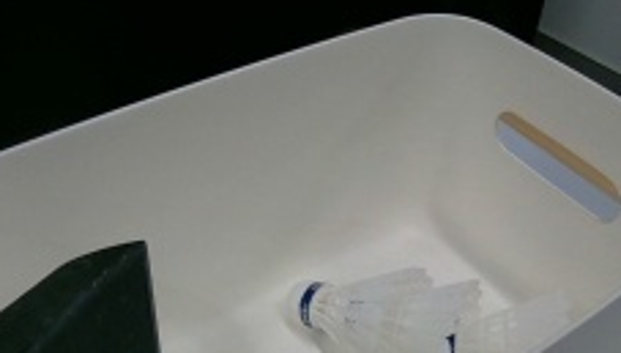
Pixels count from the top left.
Quick one: depth of the spot at (463, 42)? A rough figure will do. Answer: 307 millimeters or so.
Quick one: depth of the blue-banded cork near (307, 305)? A rough figure will do. Answer: 323 millimeters or so.
Quick one: depth of the spot at (146, 264)? A rough figure will do. Answer: 91 millimeters or so.
Quick one: depth of the spot at (184, 307)? A rough figure will do. Answer: 333 millimeters or so.
Quick one: depth of the spot at (129, 261)? A rough figure will do. Answer: 86 millimeters or so.
Quick one: depth of the spot at (203, 124)? A rough figure will do. Answer: 283 millimeters or so.
Is it more than 400 millimeters from the camera to the spot at (247, 108)? Return a boolean. Answer: false
How far away from the viewer does the spot at (53, 346) sit? A rough figure will do. Answer: Looks like 68 millimeters.
